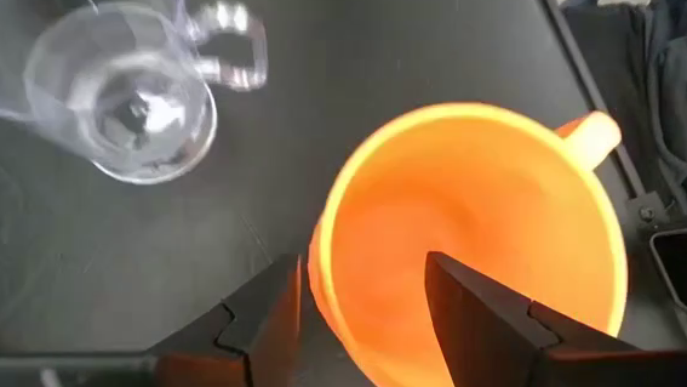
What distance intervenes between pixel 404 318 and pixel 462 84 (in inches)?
5.20

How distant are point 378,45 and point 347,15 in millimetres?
25

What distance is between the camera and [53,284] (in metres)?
0.168

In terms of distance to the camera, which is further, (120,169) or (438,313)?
(120,169)

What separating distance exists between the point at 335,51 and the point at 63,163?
147 millimetres

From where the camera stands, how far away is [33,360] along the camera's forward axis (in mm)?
34

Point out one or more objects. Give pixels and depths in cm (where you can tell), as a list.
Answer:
- mug [485, 225]: 16.2 cm
- glass cup [120, 97]

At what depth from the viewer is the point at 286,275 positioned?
3.40 inches

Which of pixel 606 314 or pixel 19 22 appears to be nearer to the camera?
pixel 606 314

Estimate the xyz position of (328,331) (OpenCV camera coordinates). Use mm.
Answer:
(-7, 65, 183)

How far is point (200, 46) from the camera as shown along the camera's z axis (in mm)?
204

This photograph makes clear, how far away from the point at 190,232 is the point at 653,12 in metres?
0.686

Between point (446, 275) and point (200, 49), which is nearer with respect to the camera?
point (446, 275)

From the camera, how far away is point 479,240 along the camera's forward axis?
0.167 metres

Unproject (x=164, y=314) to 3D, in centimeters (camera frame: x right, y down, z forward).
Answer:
(-8.1, 5.5, 17.3)

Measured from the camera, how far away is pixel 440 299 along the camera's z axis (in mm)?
94

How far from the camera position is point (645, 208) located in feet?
0.735

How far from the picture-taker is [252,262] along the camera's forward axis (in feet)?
0.605
